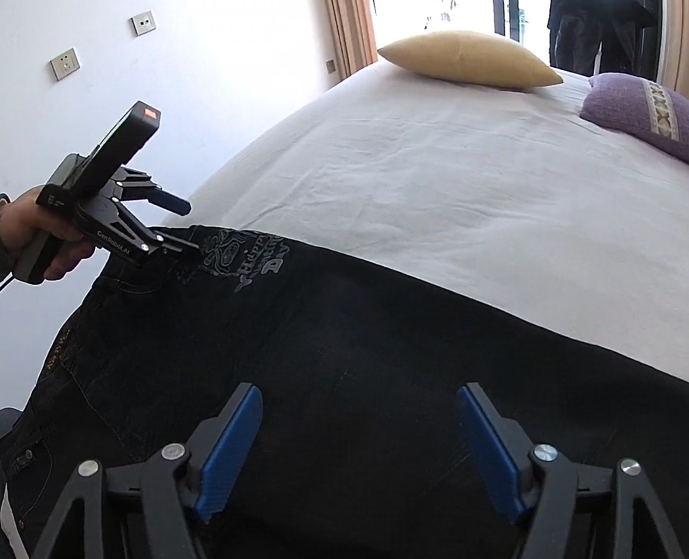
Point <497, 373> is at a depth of 7.7 in.
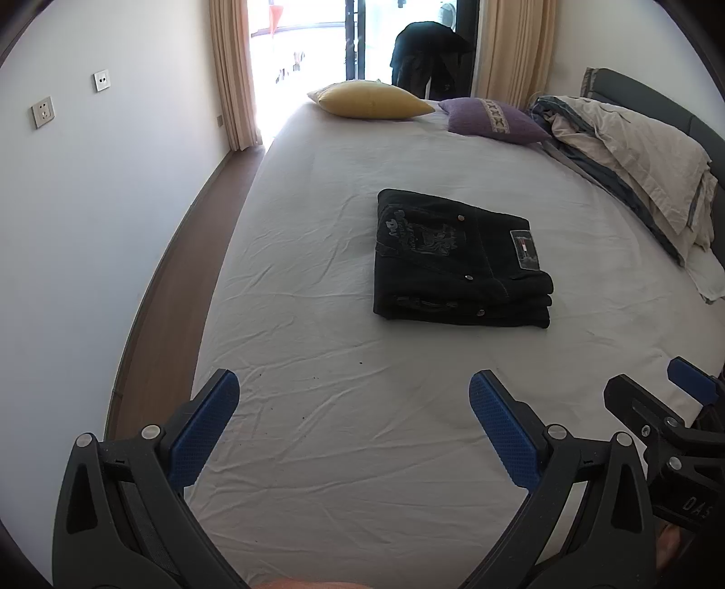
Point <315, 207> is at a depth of 18.0 in.
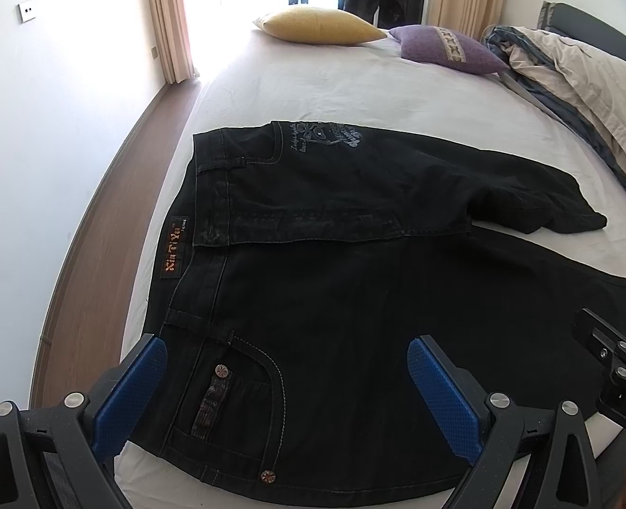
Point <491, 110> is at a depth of 25.8 in.
